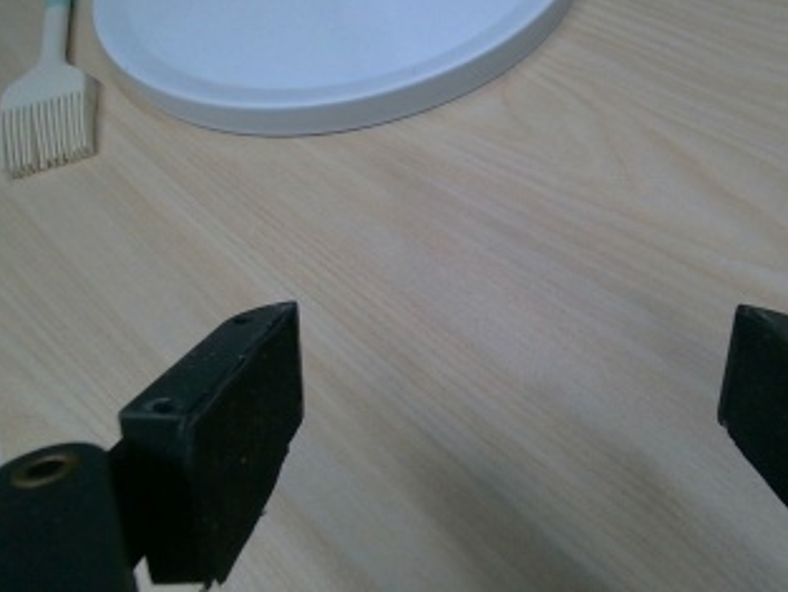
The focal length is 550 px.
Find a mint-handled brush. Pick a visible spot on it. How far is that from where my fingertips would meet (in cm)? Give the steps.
Where the fingertips would meet: at (500, 332), depth ≈ 11.2 cm
Mint-handled brush: at (49, 102), depth ≈ 19.6 cm
Forward = object depth − fingertip depth = 19.6 − 11.2 = 8.4 cm
Right of the fingertips ≈ -15.6 cm
Down from the fingertips ≈ -7.7 cm
Straight-line distance = √(forward² + right² + down²) = √(8.4² + (-15.6)² + (-7.7)²) = 19.3 cm
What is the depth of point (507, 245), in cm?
15.7
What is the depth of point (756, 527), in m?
0.115
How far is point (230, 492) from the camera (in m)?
0.070
